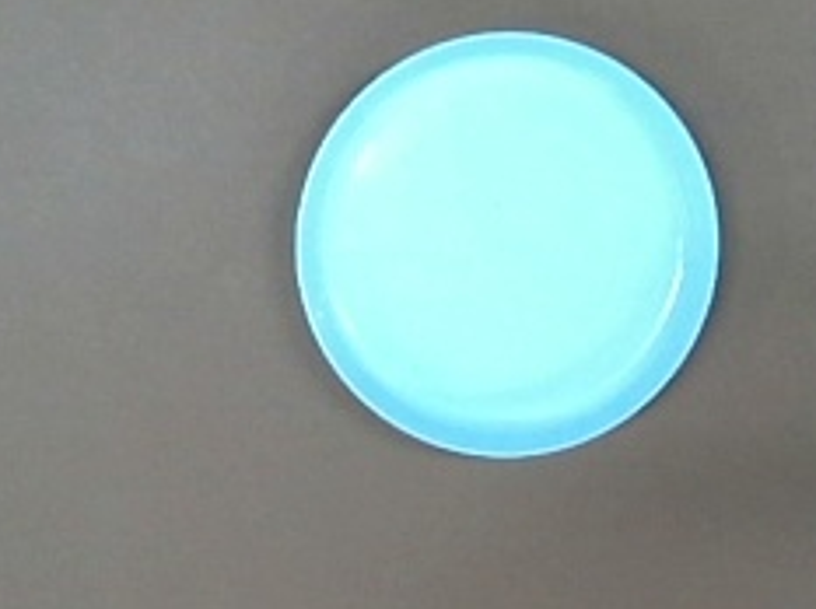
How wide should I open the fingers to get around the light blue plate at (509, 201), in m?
0.186

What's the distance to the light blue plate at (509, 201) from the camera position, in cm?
60.6

